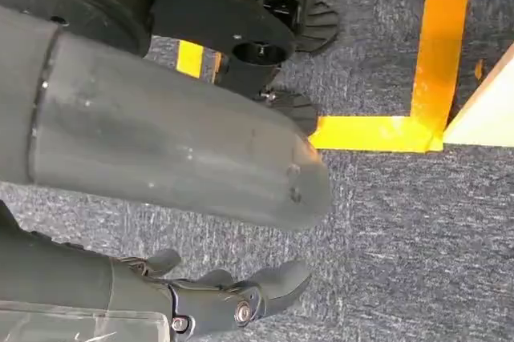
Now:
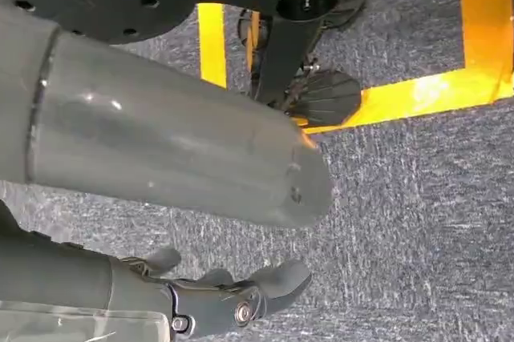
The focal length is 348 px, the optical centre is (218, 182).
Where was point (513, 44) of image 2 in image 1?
[451, 104]
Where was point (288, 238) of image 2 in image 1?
[229, 239]
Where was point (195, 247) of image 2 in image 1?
[142, 233]
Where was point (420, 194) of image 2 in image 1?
[350, 221]
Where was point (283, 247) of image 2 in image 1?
[223, 247]
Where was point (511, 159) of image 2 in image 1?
[428, 205]
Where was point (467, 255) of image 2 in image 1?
[377, 281]
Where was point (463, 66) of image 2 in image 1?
[408, 114]
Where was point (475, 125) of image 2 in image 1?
[407, 169]
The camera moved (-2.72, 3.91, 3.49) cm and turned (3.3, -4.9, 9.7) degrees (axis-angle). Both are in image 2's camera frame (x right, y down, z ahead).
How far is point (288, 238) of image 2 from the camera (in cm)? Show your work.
In image 1: (229, 239)
Lens distortion: small
With the camera's turn undone = (229, 239) rotated by (-3.3, 4.9, -9.7) degrees = (270, 255)
Disparity in x = 270 - 288 = -18 px
Pixels from centre = 270 - 218 = 52 px
Depth = (focal length * move right - pixels from centre * move ahead) / disparity = (348 * (-2.72) - 52 * 3.49) / (-18) = (-946.56 - 181.48) / (-18) = -1128.04 / (-18) = 62.7 cm
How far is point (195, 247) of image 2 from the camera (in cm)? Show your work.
In image 1: (142, 233)
Lens distortion: small
With the camera's turn undone = (142, 233) rotated by (-3.3, 4.9, -9.7) degrees = (183, 262)
Disparity in y = 262 - 247 = 15 px
Pixels from centre = 262 - 182 = 80 px
Depth = (focal length * move down - pixels from centre * move ahead) / disparity = (348 * 3.91 - 80 * 3.49) / 15 = (1360.68 - 279.2) / 15 = 1081.48 / 15 = 72.1 cm
